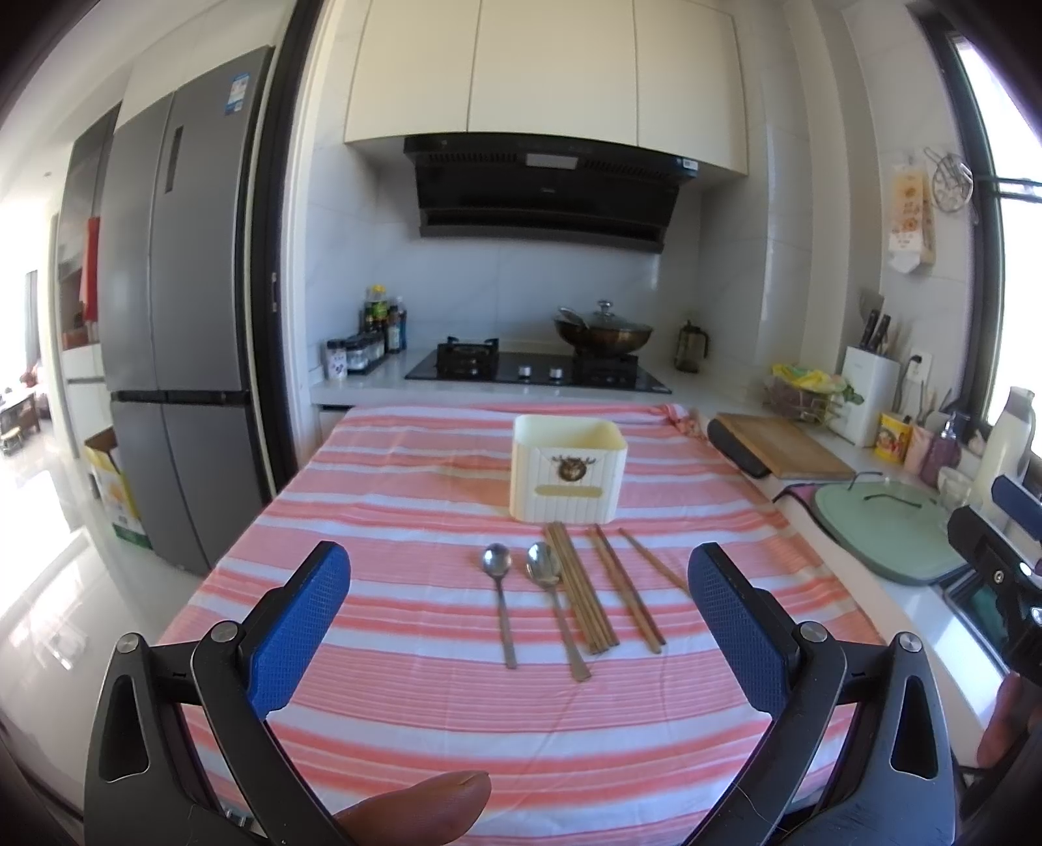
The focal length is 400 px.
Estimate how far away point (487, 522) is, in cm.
57.1
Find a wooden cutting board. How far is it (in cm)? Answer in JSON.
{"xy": [790, 453], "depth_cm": 66.1}
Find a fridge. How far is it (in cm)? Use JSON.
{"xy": [182, 433], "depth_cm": 95.1}
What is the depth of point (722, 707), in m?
0.276
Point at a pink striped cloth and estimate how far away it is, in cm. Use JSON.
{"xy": [407, 694], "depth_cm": 29.6}
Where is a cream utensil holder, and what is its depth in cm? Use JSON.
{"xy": [566, 462], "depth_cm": 53.7}
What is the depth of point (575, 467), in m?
0.540
